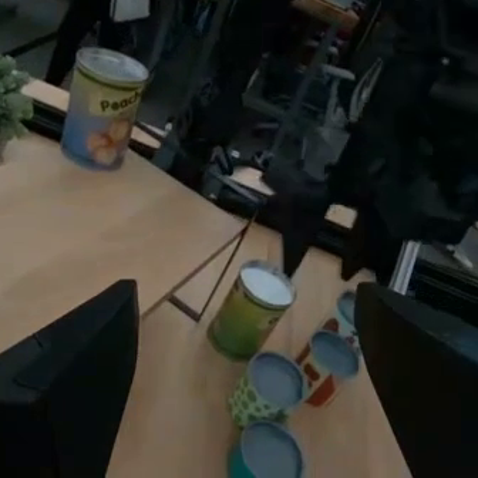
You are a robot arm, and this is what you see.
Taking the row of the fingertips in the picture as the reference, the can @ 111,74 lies above it.
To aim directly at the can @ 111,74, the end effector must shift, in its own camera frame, up.
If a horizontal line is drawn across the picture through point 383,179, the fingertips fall below it.
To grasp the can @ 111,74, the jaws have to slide left.
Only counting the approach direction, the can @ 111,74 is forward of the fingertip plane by 13in.
